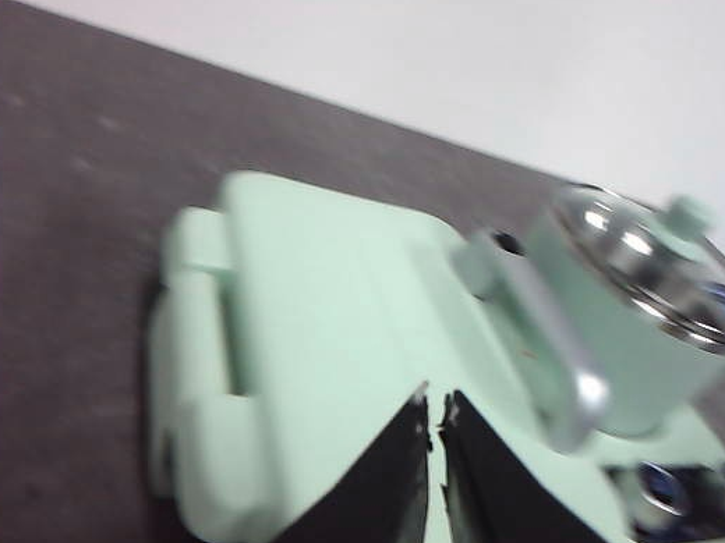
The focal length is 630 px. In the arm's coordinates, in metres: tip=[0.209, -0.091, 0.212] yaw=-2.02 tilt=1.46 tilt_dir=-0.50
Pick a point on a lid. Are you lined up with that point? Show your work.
Lid: pixel (647, 252)
Spot straight below the gripper: below the picture
Error right in the picture ≈ 0.155 m
Error up in the picture ≈ 0.254 m
Picture right, in the arm's axes = (cos(yaw), sin(yaw)) = (cos(-2.02), sin(-2.02)) = (-0.434, -0.901)
Picture up, in the arm's axes = (-sin(yaw), cos(yaw)) = (0.901, -0.434)
Move = error right · picture right + error up · picture up = 0.155 · (-0.434, -0.901) + 0.254 · (0.901, -0.434) = (0.162, -0.250) m
New position = tip + move = (0.209, -0.091) + (0.162, -0.250) = (0.371, -0.341) m
Length of the move = √(0.162² + (-0.250)²) = 0.298 m
Lined up (within 0.02 m)? 0.298 ≥ 0.02, so no
